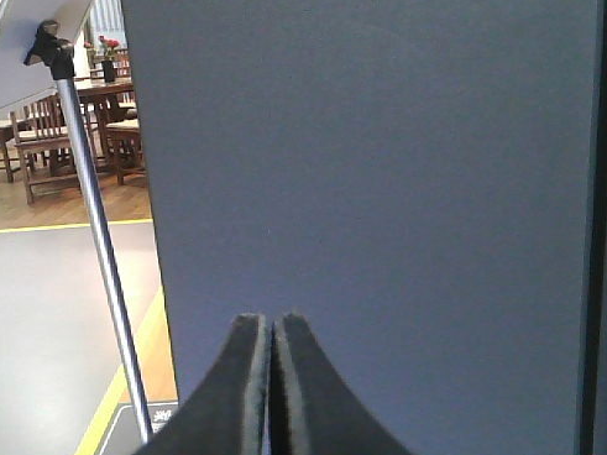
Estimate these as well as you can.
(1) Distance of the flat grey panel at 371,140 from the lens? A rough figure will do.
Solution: Approx. 0.52 m
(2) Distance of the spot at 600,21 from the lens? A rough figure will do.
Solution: Approx. 0.48 m
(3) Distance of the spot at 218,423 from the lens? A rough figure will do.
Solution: Approx. 0.08 m
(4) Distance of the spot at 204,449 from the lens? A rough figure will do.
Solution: Approx. 0.07 m
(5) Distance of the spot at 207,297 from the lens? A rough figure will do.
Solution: Approx. 0.55 m
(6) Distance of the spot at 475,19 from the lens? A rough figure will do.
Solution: Approx. 0.49 m
